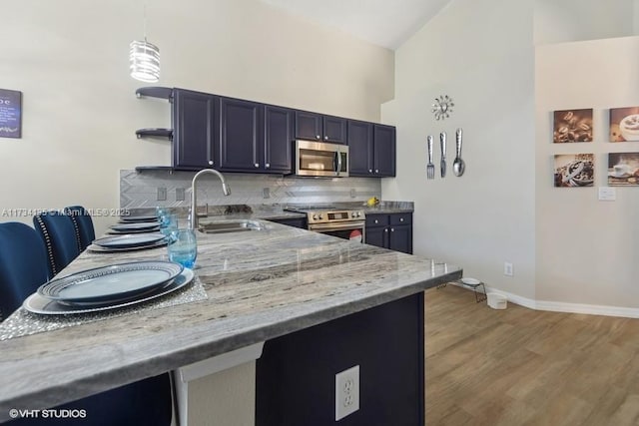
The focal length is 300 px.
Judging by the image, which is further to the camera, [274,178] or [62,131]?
[274,178]

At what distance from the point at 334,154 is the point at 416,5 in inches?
86.1

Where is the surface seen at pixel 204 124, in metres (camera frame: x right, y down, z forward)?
(-1.14, -0.88, 2.98)

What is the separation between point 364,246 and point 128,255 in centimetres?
95

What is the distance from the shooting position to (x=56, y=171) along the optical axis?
268 cm

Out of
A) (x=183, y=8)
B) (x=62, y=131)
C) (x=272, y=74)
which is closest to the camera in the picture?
(x=62, y=131)

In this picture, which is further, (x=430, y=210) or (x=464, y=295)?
(x=430, y=210)

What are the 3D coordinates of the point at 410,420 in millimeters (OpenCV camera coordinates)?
(322, 731, 1060)

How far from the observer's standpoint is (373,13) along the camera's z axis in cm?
396

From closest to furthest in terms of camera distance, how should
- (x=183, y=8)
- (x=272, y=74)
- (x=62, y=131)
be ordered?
(x=62, y=131), (x=183, y=8), (x=272, y=74)

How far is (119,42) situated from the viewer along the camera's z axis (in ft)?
9.51

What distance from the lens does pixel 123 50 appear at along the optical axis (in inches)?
115

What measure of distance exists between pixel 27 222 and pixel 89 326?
115 inches

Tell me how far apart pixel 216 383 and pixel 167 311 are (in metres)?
0.17

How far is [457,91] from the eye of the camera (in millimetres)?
3500

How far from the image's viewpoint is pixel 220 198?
3.46 meters

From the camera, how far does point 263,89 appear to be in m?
3.69

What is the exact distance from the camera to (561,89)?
2.77m

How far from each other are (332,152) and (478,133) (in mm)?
1651

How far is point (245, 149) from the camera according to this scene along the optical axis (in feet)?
10.6

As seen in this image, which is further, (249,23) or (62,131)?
(249,23)

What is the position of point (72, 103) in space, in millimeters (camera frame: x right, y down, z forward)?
(-2228, -990, 2715)

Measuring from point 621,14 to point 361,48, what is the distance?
9.35 ft
